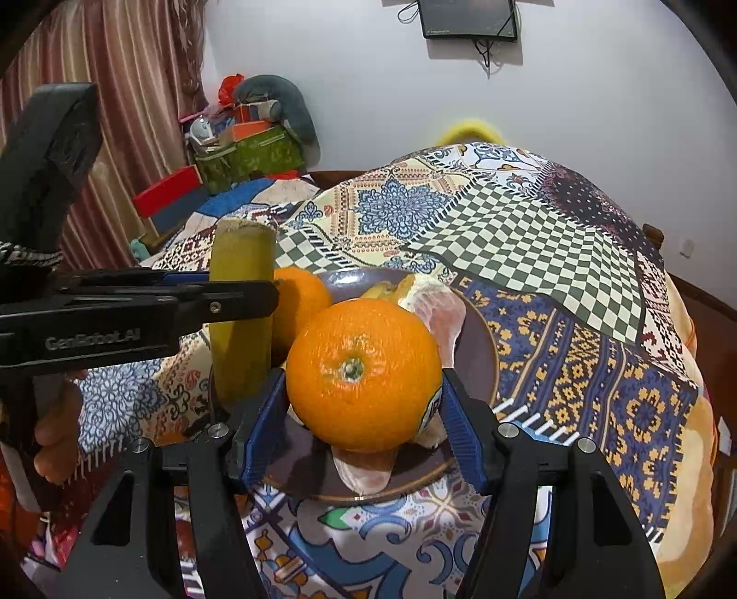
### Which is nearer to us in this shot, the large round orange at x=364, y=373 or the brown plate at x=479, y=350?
the large round orange

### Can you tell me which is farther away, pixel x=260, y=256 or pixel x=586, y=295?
pixel x=586, y=295

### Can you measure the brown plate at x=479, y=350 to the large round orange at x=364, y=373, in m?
0.106 m

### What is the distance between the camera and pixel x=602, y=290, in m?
0.199 m

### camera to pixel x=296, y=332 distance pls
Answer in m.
0.173 m

